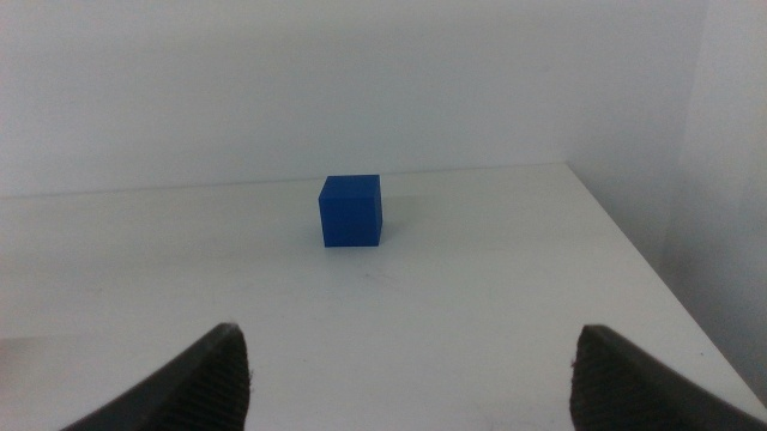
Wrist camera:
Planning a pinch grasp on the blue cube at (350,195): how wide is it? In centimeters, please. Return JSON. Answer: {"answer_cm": 5.5}
